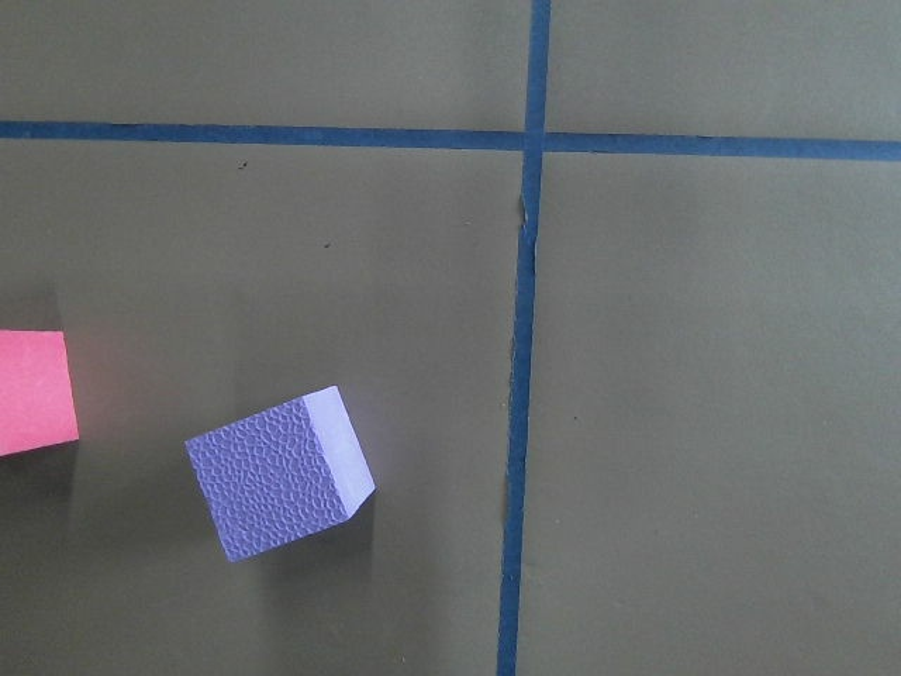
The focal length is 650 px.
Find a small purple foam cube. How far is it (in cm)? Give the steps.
Location: (283, 472)
Edges: (207, 502), (359, 445)
Size in pixels = √((359 - 207)² + (502 - 445)²) = 162 px
True size ≈ 8.0 cm
Distance from the camera = focal length · true size / size in pixels = 650 · 8.0 / 162 = 32.1 cm
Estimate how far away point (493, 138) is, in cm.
35.5
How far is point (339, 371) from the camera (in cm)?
36.1
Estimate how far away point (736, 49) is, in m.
0.345
